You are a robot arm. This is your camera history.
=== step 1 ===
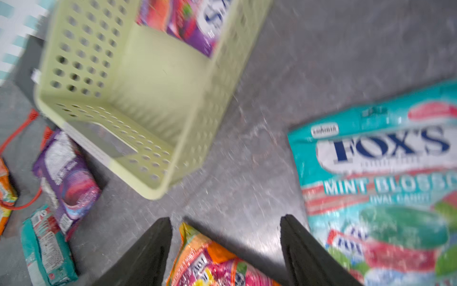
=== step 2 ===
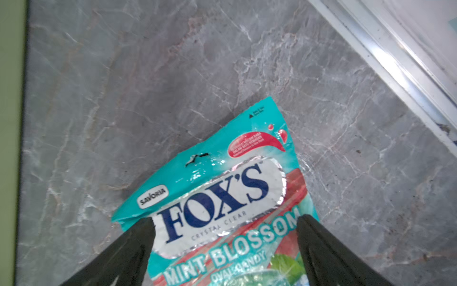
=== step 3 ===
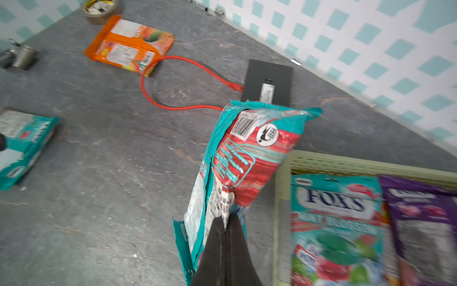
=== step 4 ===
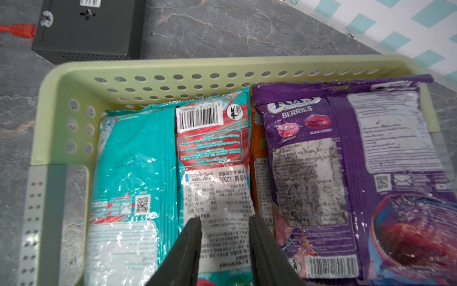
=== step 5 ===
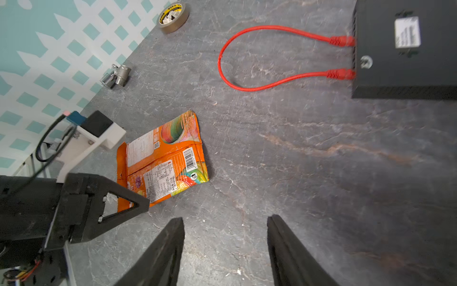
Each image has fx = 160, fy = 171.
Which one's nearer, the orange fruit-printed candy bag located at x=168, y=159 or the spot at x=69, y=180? the spot at x=69, y=180
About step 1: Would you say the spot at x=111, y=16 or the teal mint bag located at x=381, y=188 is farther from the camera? the spot at x=111, y=16
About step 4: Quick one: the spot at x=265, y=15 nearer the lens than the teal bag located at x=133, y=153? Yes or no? no
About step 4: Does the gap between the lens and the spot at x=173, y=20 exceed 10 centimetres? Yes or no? yes
